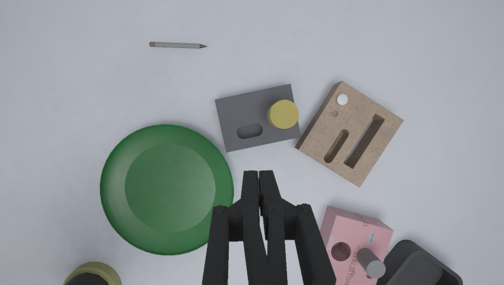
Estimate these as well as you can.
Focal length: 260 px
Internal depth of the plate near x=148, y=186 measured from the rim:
0.6 inches
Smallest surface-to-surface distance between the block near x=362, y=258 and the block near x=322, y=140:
1.9 inches
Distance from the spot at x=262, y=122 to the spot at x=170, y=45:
7.3 inches
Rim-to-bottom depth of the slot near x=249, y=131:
0.7 inches
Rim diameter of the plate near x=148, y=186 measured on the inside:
8.3 inches
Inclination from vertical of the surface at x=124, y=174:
78°
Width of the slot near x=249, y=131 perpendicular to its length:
0.8 inches
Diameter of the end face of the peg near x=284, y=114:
1.5 inches
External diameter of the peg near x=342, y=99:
0.6 inches
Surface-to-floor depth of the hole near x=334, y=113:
0.2 inches
